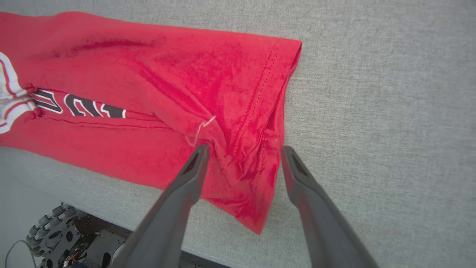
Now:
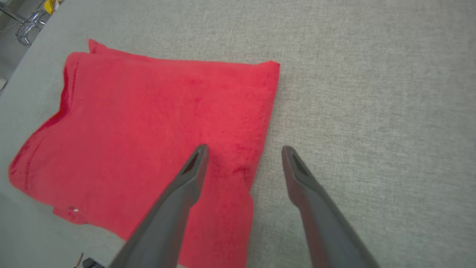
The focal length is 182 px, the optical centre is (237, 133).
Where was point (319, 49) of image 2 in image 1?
out of view
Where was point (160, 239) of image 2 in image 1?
on the gripper
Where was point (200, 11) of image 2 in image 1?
out of view
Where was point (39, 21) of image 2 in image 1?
out of view
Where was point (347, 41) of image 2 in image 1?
out of view
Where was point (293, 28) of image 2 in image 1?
out of view
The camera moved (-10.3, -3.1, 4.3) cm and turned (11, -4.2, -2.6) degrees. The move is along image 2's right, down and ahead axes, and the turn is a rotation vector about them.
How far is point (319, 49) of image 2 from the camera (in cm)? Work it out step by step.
In image 1: out of view, so can't triangulate
Depth by eye ≈ 14.9 cm
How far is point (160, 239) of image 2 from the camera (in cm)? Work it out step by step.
In image 1: it moves with the camera, so can't triangulate
Depth by eye ≈ 5.8 cm
